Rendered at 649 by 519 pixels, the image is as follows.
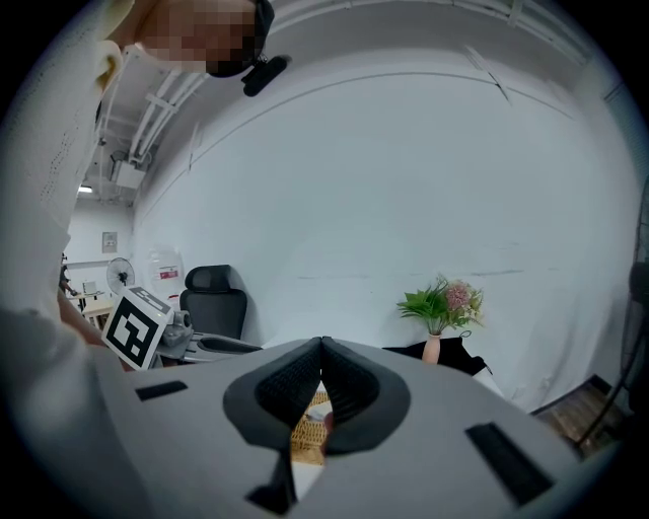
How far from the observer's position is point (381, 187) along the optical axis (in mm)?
546

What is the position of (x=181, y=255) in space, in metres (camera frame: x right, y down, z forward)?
(-1.289, -0.055, 1.084)

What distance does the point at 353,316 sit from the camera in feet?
1.987

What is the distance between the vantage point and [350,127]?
56.7 cm

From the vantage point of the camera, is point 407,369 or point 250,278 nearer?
point 407,369

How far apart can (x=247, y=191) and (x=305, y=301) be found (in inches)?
26.87

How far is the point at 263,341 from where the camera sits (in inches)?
30.60

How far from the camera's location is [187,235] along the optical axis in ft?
3.377

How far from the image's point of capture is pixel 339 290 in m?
0.622

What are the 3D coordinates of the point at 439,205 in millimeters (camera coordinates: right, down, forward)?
(435, -214, 476)

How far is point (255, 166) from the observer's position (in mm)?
749

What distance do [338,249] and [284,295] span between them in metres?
0.337

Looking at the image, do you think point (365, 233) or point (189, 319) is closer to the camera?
point (189, 319)

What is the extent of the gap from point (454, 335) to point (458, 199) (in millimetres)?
532

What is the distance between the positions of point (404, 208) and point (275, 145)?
2.426 feet

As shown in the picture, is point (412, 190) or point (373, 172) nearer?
point (412, 190)

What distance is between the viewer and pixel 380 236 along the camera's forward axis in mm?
558
